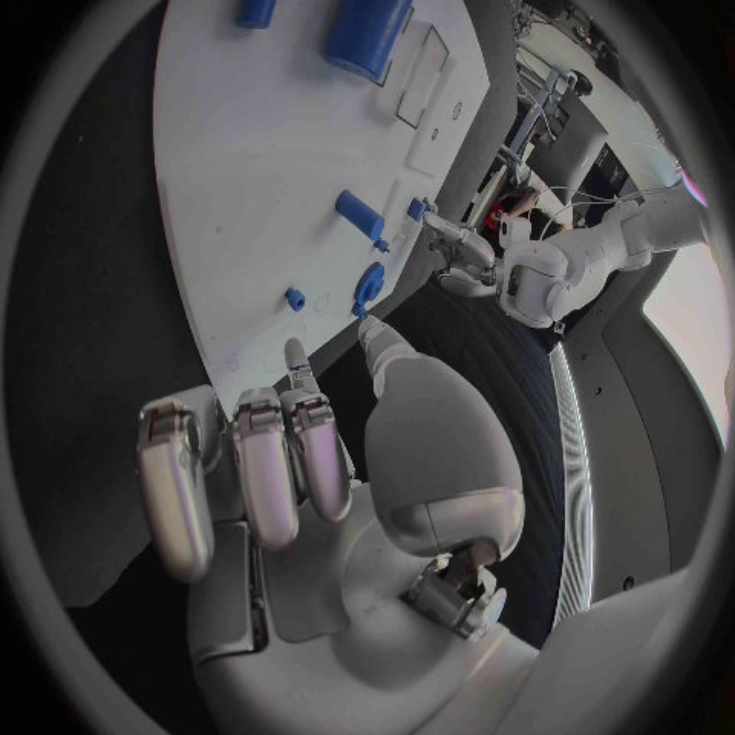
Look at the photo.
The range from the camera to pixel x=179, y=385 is 5.0 in.
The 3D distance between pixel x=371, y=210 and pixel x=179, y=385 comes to 7.2 in.
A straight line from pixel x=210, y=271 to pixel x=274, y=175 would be 2.1 in long.
